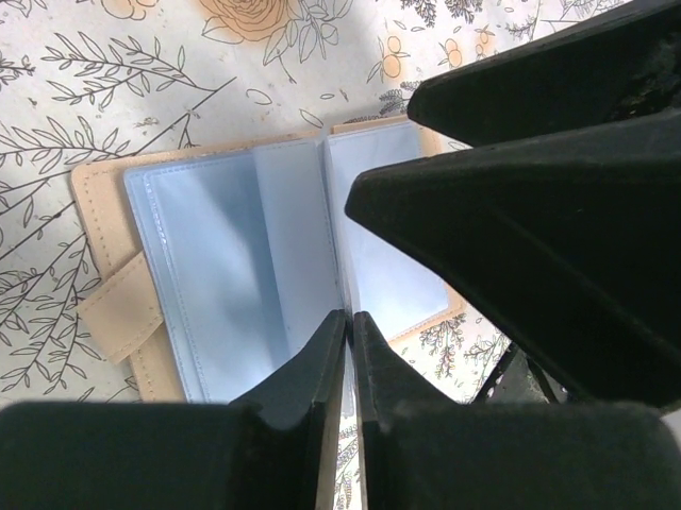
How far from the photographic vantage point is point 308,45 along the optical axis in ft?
0.642

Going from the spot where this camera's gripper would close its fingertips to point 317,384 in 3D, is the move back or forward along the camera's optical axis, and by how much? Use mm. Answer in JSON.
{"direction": "back", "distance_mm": 64}

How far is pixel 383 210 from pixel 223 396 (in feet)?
0.357

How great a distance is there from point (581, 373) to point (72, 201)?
153 millimetres

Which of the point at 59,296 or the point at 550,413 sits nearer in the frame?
the point at 550,413

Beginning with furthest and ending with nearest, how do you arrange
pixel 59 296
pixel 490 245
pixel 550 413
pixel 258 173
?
pixel 258 173 > pixel 59 296 > pixel 490 245 > pixel 550 413

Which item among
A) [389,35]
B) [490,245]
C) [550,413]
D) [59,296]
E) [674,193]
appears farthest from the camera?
[389,35]

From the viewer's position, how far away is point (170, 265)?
0.532 ft

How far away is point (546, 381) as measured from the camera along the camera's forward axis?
294 millimetres

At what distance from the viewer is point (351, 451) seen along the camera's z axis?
11.0cm

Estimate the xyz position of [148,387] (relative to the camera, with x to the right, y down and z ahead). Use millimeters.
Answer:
(-67, 46, 161)

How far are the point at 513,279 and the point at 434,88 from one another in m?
0.070

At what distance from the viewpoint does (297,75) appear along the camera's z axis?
0.193 meters

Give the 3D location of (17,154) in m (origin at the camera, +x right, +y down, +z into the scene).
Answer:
(-0.097, -0.030, 0.139)

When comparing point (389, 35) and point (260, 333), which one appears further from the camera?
point (389, 35)

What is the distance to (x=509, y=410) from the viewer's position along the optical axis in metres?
0.033

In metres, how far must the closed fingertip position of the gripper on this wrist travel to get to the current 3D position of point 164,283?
0.066

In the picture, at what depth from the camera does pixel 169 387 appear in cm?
16.4

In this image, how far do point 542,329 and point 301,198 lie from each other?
11.0cm

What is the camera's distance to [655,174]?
0.068 meters

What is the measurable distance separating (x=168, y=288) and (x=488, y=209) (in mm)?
116

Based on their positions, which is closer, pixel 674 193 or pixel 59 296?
pixel 674 193

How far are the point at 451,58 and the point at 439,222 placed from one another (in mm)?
181

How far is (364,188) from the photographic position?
0.105 metres

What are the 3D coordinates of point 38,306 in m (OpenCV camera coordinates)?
(-0.093, 0.016, 0.143)

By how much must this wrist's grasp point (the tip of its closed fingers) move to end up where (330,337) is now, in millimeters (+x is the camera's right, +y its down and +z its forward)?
(-6, 0, -34)

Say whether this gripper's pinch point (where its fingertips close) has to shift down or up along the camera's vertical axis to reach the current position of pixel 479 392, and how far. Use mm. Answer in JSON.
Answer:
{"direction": "down", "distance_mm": 60}
